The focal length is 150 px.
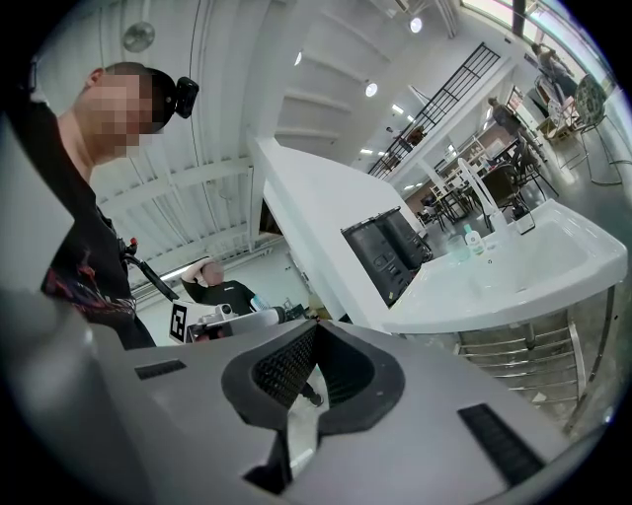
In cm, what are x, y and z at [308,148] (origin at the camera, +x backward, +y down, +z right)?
(-520.3, -382.0, -39.9)

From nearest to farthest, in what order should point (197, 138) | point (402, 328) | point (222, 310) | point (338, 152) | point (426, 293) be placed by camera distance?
1. point (222, 310)
2. point (402, 328)
3. point (426, 293)
4. point (197, 138)
5. point (338, 152)

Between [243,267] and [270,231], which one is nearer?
[270,231]

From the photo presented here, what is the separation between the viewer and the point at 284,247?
4415mm

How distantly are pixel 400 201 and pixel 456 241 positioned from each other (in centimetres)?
371.6

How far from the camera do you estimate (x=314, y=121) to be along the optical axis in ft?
14.32

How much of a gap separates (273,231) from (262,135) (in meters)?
2.23

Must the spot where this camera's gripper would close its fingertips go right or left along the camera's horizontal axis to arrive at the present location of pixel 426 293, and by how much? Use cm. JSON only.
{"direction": "right", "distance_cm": 41.5}

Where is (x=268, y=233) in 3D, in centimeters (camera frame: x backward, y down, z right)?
(-345.6, -32.0, -120.9)

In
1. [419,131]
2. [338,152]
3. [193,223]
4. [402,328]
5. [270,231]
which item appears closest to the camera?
[402,328]

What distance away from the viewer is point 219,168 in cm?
153.6

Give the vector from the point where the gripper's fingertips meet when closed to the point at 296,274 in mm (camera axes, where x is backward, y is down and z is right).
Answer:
(-4089, 749, -623)

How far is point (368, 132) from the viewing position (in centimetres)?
464.8

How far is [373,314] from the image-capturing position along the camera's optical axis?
1027 millimetres

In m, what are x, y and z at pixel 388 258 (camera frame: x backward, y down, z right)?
(-1.521, 0.132, 0.749)

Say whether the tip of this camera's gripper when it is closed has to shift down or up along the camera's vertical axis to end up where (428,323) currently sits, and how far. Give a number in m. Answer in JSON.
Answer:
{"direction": "down", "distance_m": 0.156}

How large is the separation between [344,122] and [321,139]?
3.774 feet

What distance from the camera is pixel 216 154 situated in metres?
1.41

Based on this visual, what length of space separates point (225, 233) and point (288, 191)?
94.39 inches

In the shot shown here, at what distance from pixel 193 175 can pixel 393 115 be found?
635.0 centimetres

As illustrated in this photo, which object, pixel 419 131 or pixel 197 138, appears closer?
pixel 197 138

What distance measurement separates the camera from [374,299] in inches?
42.66

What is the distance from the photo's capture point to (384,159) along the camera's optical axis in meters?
5.28

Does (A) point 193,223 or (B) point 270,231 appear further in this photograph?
(B) point 270,231

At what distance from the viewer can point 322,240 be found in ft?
3.69

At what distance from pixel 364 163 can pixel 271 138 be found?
5.46 meters

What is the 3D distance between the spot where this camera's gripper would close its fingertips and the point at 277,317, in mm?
87
